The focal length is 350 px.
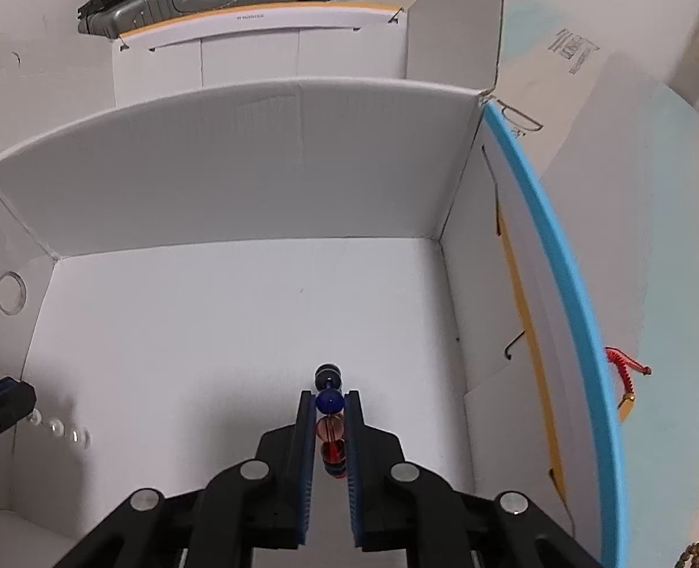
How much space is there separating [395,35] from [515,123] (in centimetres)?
17.2

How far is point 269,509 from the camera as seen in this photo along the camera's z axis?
2.49 inches

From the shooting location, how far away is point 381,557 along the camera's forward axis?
0.473 feet

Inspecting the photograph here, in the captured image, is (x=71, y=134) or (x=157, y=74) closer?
(x=71, y=134)

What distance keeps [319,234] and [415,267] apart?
0.069m

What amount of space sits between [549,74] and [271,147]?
57.7cm

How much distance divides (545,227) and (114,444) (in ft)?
0.824

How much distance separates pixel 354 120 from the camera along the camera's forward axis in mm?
168

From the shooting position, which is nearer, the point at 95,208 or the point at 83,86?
the point at 95,208

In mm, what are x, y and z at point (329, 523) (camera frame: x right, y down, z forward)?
(-9, 124, 154)

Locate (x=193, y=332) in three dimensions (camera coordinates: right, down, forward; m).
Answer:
(-0.099, 0.030, 0.207)

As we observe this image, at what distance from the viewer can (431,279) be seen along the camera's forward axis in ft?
0.764

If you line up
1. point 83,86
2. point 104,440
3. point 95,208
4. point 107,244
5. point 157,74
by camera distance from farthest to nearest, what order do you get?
point 157,74, point 83,86, point 107,244, point 95,208, point 104,440

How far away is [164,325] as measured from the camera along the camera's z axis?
20.8cm

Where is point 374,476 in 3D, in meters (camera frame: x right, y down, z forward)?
(0.006, 0.045, 0.075)

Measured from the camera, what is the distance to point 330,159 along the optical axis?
18.9 centimetres

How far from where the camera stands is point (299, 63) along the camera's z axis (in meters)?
0.329

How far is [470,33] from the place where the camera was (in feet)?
0.542

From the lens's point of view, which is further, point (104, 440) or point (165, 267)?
point (165, 267)

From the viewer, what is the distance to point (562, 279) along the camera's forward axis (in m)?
0.104

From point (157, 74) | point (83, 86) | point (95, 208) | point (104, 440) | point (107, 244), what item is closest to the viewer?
point (104, 440)

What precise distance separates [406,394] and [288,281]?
0.103 m

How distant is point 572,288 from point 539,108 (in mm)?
431
